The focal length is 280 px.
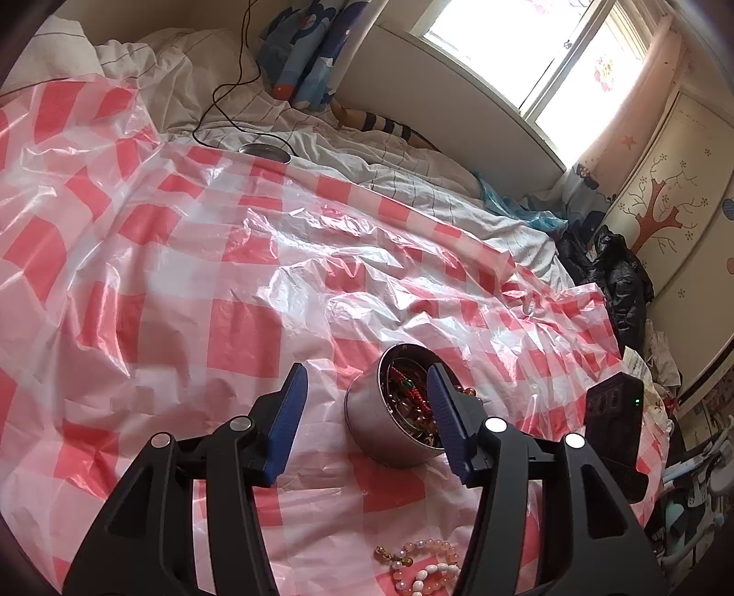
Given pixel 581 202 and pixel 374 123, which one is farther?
pixel 581 202

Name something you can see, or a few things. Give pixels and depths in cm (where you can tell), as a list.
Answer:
- red cord bracelet (415,393)
- checked sheet (230,298): 19.7 cm
- round metal tin (377,427): 18.3 cm
- black cable (216,98)

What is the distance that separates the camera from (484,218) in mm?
723

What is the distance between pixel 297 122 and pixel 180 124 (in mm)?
298

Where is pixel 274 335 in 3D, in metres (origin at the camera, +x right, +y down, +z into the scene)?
(-0.068, 0.027, 0.205)

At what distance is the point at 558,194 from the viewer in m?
1.082

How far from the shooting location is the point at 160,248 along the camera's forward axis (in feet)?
0.640

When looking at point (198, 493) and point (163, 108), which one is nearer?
point (198, 493)

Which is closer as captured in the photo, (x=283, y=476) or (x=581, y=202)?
(x=283, y=476)

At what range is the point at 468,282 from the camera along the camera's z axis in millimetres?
490

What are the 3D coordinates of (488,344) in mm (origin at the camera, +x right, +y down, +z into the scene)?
(179, 66, 377)

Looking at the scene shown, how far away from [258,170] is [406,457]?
431mm

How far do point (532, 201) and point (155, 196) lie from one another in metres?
1.424

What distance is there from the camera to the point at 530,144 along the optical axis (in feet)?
3.144

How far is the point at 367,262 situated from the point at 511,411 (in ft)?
0.870

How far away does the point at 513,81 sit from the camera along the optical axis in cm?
88.9

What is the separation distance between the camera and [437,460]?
21.2 cm

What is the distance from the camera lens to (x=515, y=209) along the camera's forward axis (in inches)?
44.61
